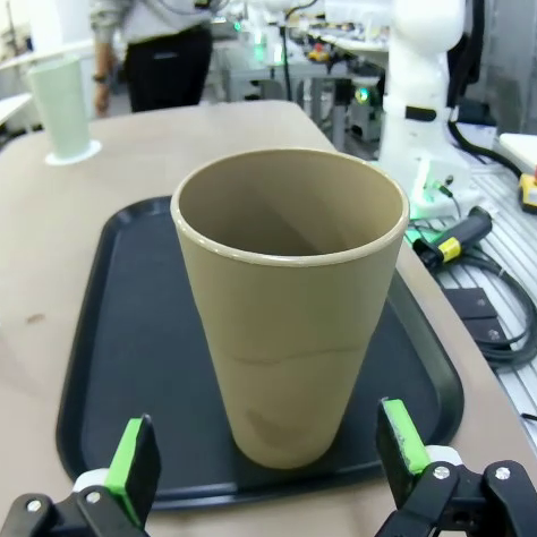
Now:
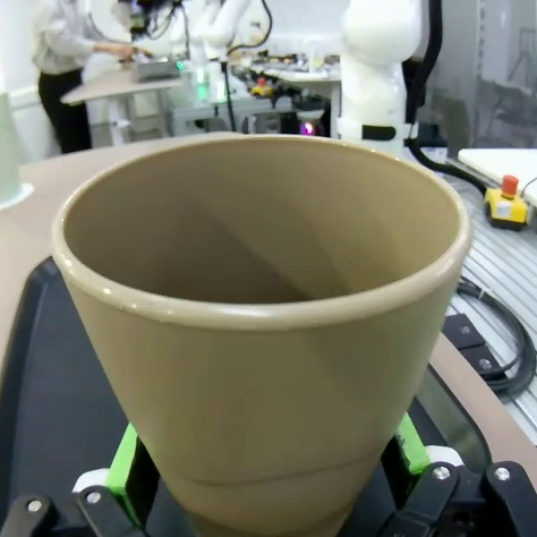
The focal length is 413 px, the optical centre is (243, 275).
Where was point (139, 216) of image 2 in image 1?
[219, 196]
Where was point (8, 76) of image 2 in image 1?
[65, 28]
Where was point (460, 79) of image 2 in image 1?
[516, 59]
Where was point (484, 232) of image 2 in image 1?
[514, 216]
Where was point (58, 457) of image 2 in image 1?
[129, 366]
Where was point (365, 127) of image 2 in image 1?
[408, 108]
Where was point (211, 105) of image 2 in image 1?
[267, 67]
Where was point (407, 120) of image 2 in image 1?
[448, 104]
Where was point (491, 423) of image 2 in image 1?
[471, 374]
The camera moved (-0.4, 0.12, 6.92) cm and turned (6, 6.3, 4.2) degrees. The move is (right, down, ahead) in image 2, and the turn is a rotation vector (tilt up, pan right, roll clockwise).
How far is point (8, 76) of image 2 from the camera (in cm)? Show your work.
In image 1: (65, 28)
Lens distortion: too large to triangulate
Depth by eye ≈ 275.6 cm
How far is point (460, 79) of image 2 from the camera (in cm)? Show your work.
In image 1: (516, 59)
Lens distortion: too large to triangulate
Depth by eye ≈ 299.1 cm
